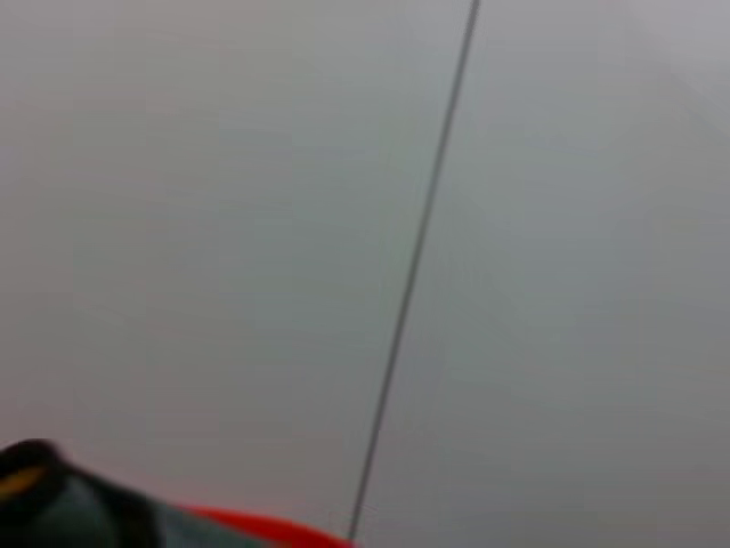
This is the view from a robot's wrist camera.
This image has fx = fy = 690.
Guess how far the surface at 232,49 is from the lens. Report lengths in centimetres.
It's about 51.1 centimetres away.

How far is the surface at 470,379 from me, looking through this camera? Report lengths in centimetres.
Roughly 56.4 centimetres.

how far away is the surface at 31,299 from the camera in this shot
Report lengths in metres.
Roughly 0.456 metres.

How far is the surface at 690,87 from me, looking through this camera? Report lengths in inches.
The depth is 26.1 inches.

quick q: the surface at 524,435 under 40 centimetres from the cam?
Nope.

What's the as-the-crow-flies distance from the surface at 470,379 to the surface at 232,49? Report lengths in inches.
Just about 12.4 inches.

